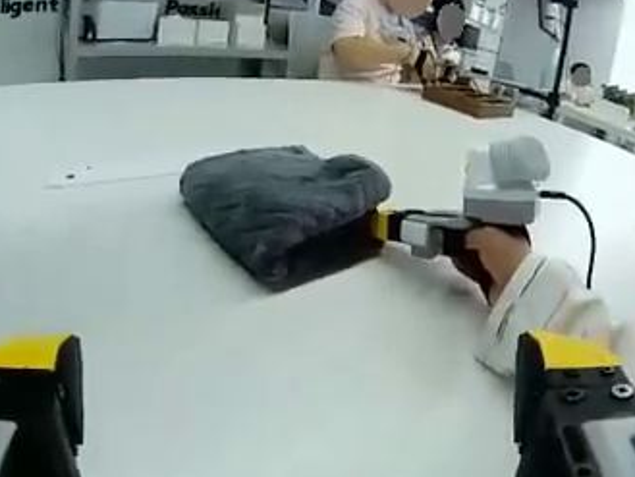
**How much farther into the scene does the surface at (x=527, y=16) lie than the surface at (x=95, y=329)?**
474 cm

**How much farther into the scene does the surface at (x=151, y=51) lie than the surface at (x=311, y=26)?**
30 cm

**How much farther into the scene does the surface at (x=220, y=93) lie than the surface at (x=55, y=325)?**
69 cm

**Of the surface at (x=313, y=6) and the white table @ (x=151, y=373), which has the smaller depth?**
the white table @ (x=151, y=373)

